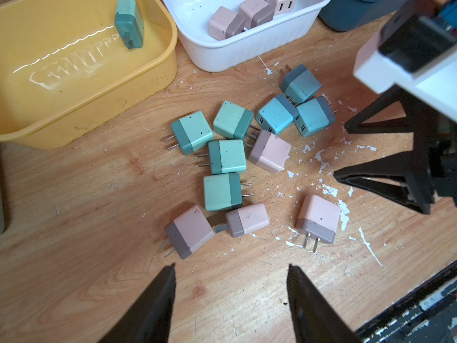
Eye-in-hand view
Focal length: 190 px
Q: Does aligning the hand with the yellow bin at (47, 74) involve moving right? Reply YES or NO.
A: NO
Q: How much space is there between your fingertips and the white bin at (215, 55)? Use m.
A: 0.254 metres.
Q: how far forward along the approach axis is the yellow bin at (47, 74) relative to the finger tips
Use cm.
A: The yellow bin at (47, 74): 24.3 centimetres.
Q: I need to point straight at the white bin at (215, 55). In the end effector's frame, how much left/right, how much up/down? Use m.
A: Move the gripper 0.018 metres to the left and 0.095 metres up.
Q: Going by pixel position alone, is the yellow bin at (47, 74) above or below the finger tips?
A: The yellow bin at (47, 74) appears above the finger tips in the photo.
